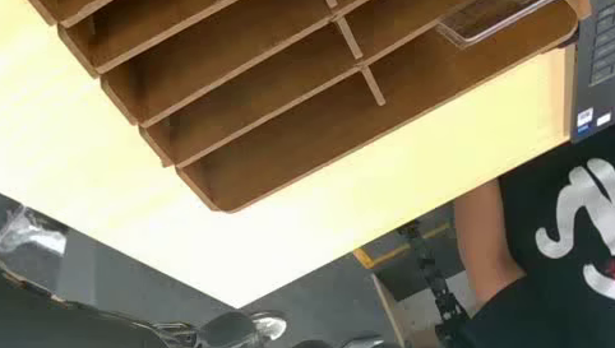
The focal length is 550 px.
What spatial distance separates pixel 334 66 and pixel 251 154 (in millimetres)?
68

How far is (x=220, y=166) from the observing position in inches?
11.84

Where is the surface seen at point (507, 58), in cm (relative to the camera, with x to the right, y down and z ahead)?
(9.7, -5.6, 26.9)

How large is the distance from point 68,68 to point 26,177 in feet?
0.37

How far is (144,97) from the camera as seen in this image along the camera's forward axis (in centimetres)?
26.6

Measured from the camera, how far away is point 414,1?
0.26 m

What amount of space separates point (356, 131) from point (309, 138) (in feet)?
0.08

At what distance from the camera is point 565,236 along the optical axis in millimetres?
951

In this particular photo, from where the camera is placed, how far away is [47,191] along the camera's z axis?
1.467ft

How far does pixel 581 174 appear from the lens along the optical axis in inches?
38.67

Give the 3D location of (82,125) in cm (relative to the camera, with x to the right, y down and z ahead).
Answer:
(-16.4, -3.5, 40.7)

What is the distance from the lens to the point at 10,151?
1.323 feet

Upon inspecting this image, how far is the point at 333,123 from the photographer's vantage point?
0.29 m

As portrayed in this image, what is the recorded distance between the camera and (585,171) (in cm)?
98.2

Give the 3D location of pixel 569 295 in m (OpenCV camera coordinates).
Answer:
(0.443, 0.204, 0.899)
